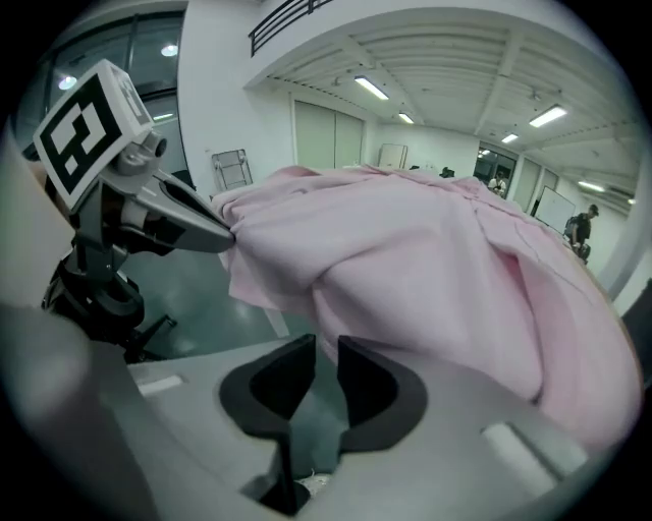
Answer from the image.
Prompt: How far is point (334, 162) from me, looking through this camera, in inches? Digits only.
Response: 178.6

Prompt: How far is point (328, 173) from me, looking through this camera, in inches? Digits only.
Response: 17.0

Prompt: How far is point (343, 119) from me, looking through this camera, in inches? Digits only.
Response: 155.8

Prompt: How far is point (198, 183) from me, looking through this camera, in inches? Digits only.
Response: 81.3

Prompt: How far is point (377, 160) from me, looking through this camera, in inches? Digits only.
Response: 229.7

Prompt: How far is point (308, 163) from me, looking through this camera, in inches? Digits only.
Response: 151.1

